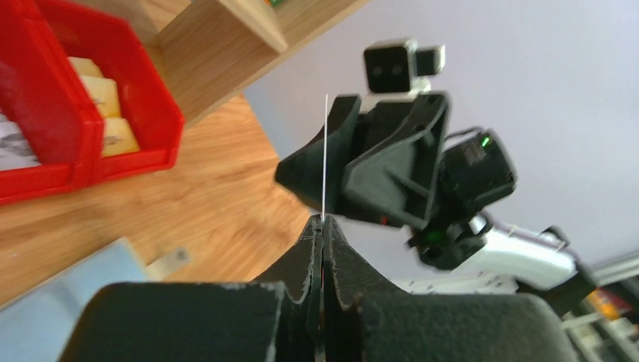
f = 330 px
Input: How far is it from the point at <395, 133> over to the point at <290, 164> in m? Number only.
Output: 0.071
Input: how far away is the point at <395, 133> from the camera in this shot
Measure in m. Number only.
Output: 0.211
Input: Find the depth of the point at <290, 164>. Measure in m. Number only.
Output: 0.199
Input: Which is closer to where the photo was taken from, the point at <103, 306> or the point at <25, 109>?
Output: point at <103, 306>
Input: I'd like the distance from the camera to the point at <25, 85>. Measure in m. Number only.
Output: 0.285
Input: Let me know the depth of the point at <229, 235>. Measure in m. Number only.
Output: 0.494
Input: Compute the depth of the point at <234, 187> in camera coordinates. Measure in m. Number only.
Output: 0.562
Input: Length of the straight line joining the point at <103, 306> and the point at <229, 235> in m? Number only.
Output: 0.483
